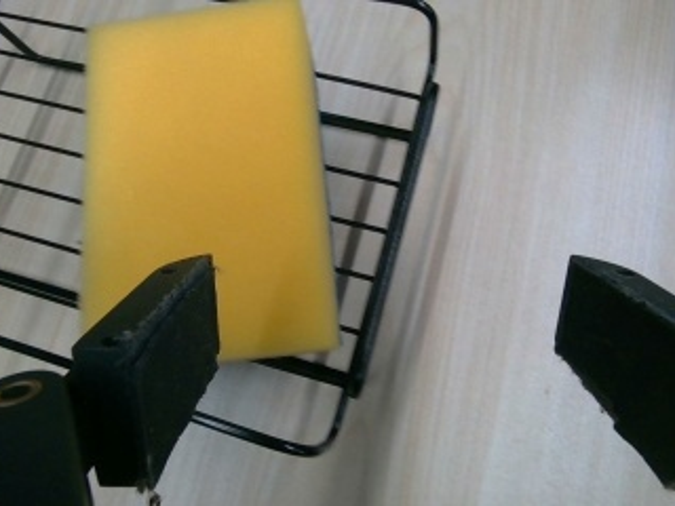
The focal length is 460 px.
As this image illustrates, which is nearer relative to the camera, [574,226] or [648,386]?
[648,386]

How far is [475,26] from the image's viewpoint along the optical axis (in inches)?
8.20

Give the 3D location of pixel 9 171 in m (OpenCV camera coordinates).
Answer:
(-0.154, -0.038, 0.217)

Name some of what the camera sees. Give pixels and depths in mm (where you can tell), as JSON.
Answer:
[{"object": "yellow rectangular sponge", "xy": [207, 178], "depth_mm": 130}, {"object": "black wire basket", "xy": [397, 159]}]

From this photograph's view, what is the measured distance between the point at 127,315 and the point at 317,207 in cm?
6.6

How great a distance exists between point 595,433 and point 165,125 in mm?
183

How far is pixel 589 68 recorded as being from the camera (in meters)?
0.198

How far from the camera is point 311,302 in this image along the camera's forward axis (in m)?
0.121

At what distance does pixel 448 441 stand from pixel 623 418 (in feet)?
0.338

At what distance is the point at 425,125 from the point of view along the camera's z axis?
0.151 m

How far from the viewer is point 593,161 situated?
18.9cm

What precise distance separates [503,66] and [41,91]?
220 mm

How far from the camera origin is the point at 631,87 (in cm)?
19.4

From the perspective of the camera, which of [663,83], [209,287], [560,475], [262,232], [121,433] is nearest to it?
[121,433]

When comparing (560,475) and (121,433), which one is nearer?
(121,433)

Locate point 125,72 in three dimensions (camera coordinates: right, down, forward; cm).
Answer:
(-6.4, -5.5, 14.0)

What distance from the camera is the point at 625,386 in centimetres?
7.7

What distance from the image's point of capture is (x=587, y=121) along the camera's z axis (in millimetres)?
193
